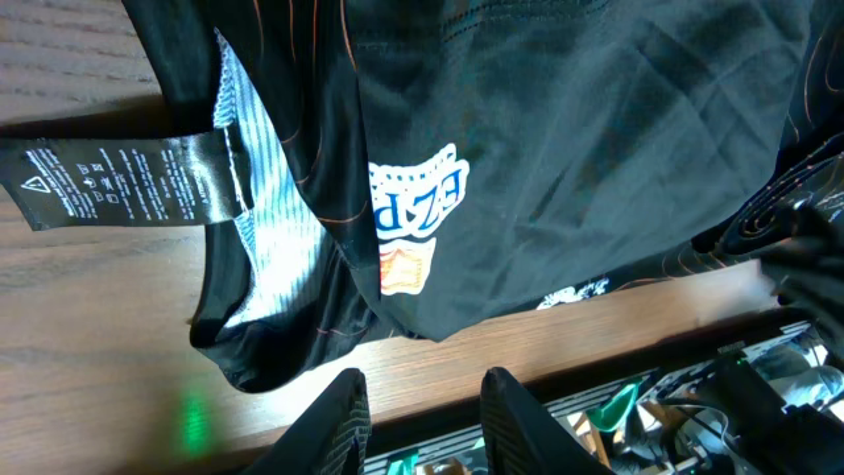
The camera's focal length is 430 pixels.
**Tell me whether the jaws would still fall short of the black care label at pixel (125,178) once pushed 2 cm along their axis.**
Yep.

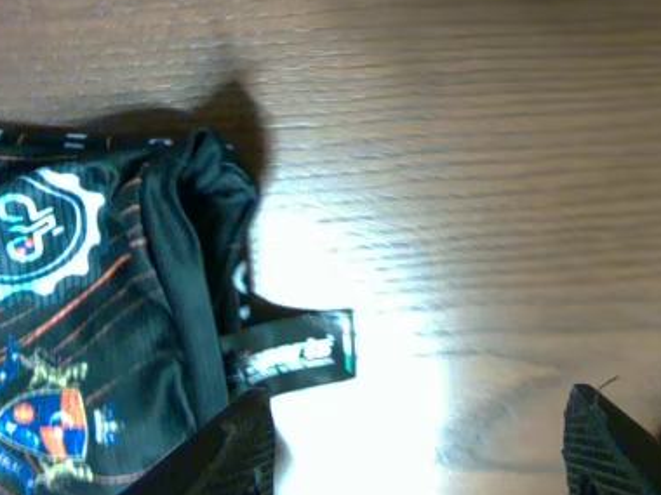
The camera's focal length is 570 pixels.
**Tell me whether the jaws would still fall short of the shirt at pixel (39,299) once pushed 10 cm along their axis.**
Nope.

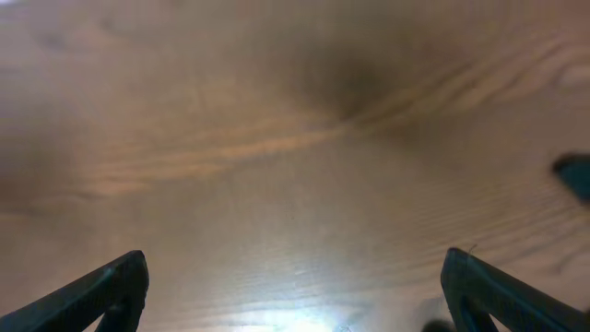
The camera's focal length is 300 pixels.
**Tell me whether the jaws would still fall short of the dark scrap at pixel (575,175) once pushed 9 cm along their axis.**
Yep.

